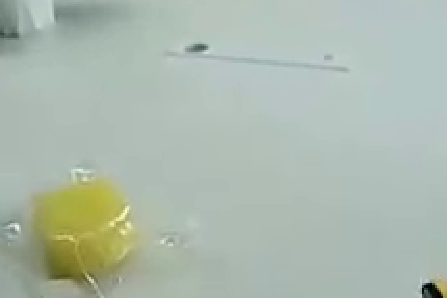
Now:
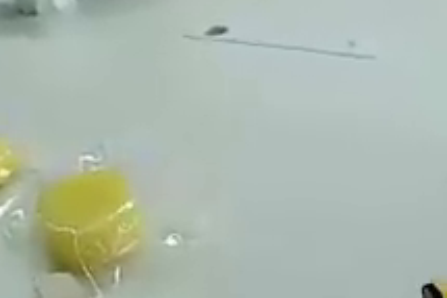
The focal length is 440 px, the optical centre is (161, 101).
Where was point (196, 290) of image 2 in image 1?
[194, 290]
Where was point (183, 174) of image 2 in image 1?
[173, 183]
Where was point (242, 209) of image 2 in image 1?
[232, 213]
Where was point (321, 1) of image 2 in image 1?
[296, 17]
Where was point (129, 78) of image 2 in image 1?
[114, 95]
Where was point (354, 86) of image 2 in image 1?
[333, 96]
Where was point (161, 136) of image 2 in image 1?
[149, 149]
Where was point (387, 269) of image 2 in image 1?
[376, 262]
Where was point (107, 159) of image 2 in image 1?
[97, 172]
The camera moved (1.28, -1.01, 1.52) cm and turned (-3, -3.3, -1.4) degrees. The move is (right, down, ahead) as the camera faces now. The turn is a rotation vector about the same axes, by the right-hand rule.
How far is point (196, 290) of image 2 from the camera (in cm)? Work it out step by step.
Same point in image 1: (194, 290)
Lens distortion: too large to triangulate
Depth ≈ 27.5 cm
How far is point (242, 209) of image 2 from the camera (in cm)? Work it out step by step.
Same point in image 1: (232, 213)
Lens distortion: small
Without the rotation = (232, 213) rotated by (3, 3.3, 1.4) degrees = (255, 192)
Disparity in y = 192 - 209 = -17 px
Pixels from centre = 192 - 101 = 91 px
Depth = (focal length * move down - pixels from centre * move ahead) / disparity = (440 * (-1.01) - 91 * 1.52) / (-17) = (-444.4 - 138.32) / (-17) = -582.72 / (-17) = 34.3 cm
